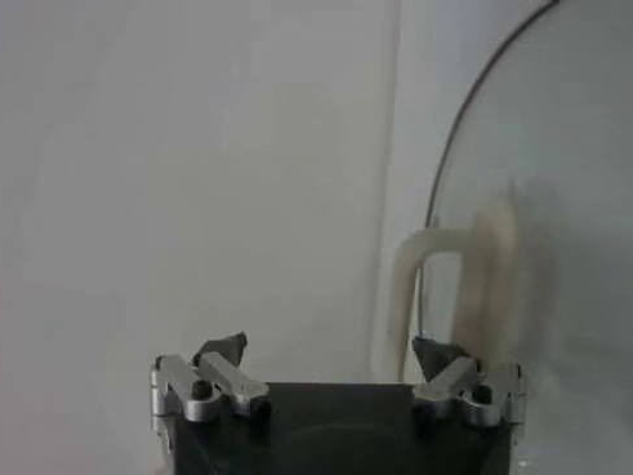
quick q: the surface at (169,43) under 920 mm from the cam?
yes
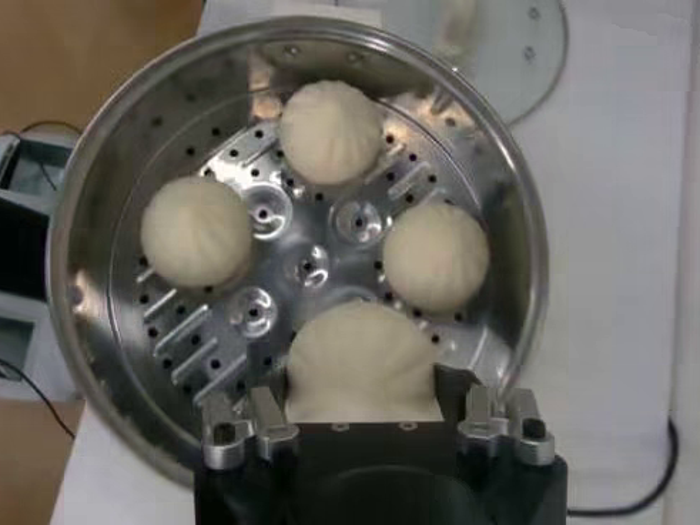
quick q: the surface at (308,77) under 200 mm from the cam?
no
